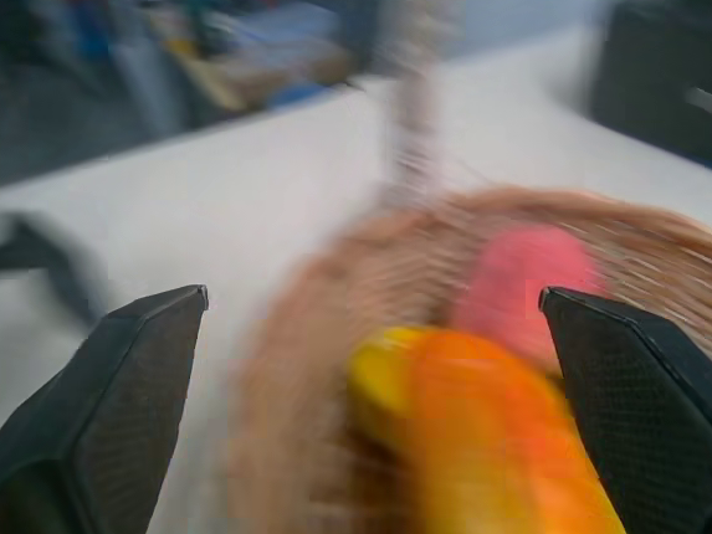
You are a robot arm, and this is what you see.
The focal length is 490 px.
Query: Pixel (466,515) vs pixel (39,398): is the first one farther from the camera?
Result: yes
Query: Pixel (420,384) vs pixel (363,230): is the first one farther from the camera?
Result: no
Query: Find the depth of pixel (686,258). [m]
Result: 0.204
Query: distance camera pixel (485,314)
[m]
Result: 0.211
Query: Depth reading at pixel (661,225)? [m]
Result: 0.205
